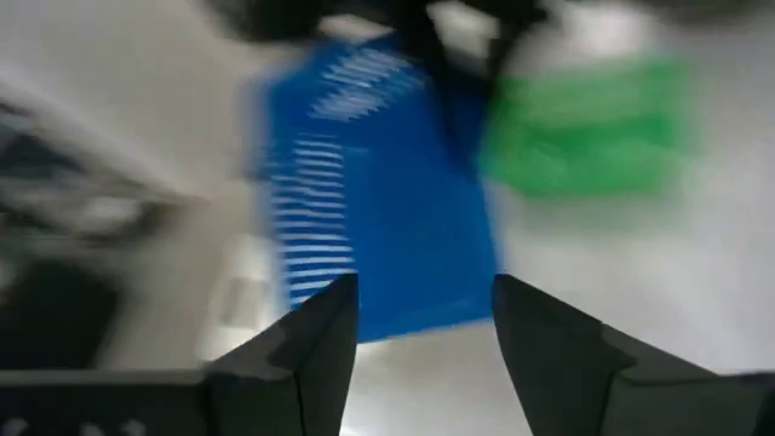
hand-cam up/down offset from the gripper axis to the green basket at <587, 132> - Up by 0.6 cm
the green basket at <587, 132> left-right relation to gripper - Right
